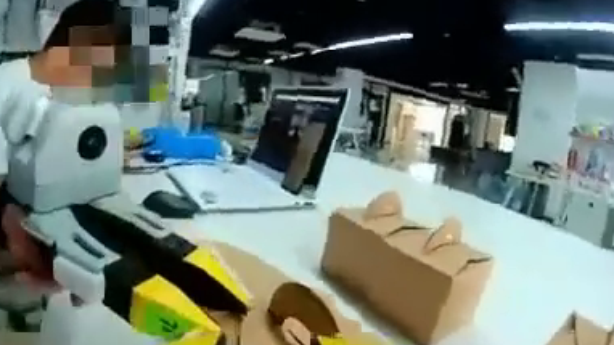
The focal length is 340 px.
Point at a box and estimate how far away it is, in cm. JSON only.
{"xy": [413, 273], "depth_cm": 29.5}
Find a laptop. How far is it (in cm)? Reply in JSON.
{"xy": [282, 174], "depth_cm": 80.3}
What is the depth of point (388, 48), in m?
5.05
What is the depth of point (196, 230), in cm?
51.7
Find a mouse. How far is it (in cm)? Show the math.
Position in the image: (164, 202)
Edges: (144, 199), (196, 212)
Size in pixels = sqrt((196 - 144)^2 + (212 - 199)^2) = 54 px
True size: about 9.3 cm
Distance = focal length * true size / size in pixels = 340 * 9.3 / 54 = 58.6 cm
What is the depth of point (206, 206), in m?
0.60
